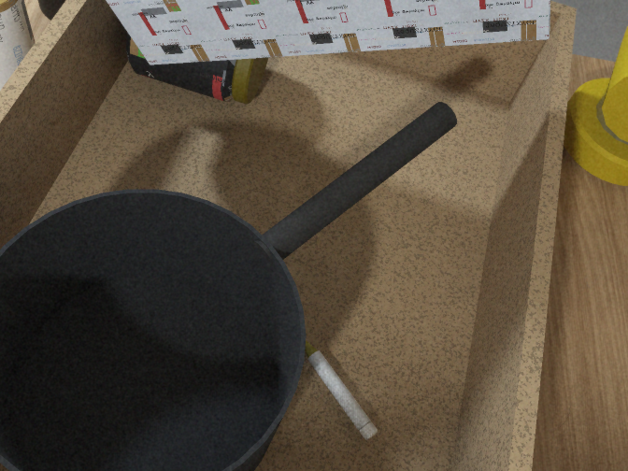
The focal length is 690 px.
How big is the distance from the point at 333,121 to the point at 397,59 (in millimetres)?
107

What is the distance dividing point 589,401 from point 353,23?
35.2 centimetres

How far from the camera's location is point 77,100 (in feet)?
1.889

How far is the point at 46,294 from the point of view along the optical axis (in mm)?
493

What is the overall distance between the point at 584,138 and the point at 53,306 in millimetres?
500

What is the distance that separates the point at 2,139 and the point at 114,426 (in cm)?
21.4

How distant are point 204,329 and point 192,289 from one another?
0.117 feet

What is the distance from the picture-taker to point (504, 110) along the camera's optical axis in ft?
2.311

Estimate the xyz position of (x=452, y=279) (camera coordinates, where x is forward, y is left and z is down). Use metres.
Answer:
(0.592, -0.120, 0.038)

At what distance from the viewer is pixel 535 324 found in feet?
1.465

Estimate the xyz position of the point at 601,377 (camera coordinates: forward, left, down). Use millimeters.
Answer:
(569, -238, 117)

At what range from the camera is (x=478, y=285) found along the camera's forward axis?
0.593m

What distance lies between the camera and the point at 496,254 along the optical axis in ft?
1.876

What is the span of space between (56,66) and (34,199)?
10.9 centimetres

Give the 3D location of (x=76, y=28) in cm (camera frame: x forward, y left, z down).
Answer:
(53.2, 18.4, -16.0)

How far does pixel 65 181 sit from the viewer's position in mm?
584

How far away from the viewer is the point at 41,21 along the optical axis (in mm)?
676

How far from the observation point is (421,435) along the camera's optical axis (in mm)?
518
